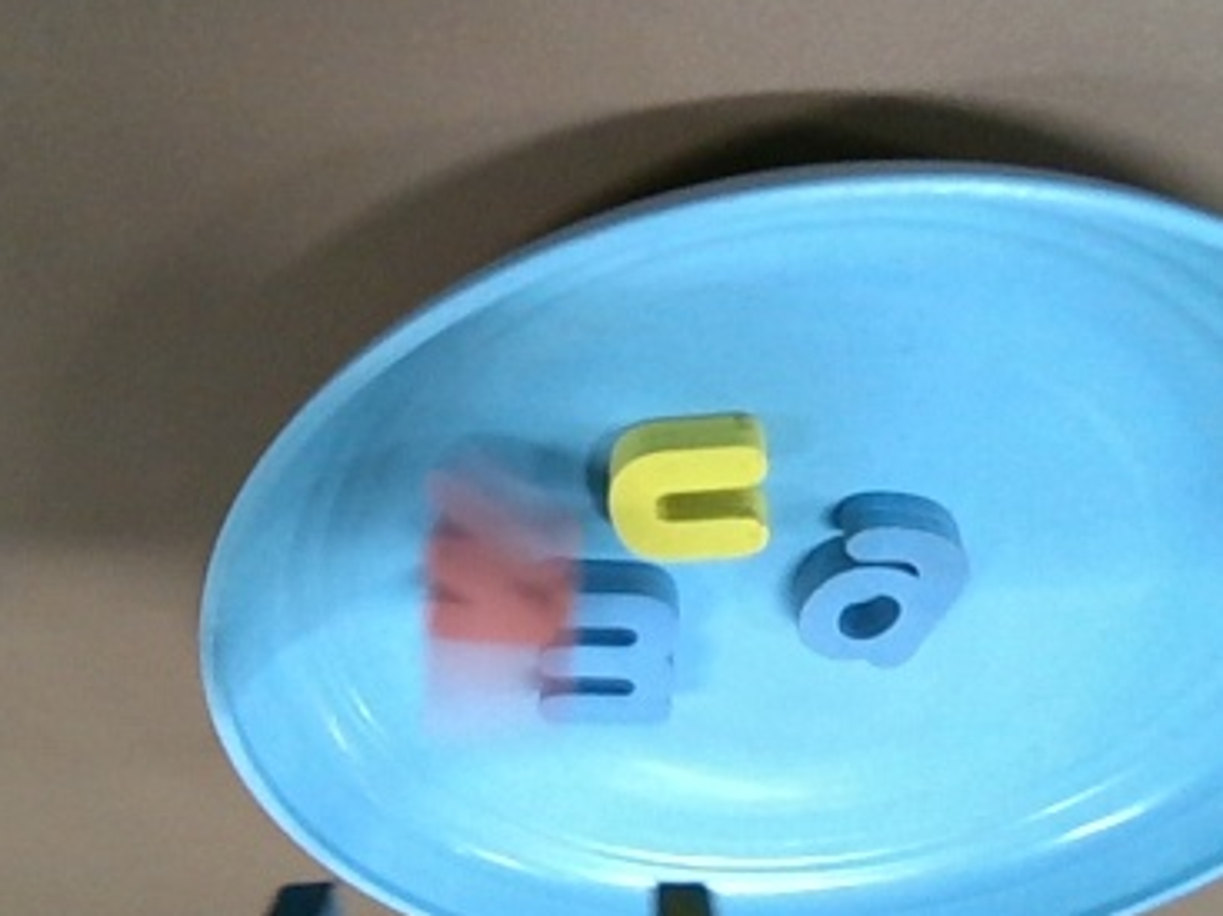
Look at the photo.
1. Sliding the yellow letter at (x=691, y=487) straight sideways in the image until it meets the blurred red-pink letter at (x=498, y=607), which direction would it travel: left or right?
Left.
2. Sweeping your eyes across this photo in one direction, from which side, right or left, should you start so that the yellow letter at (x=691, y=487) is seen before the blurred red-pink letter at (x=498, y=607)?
Right.
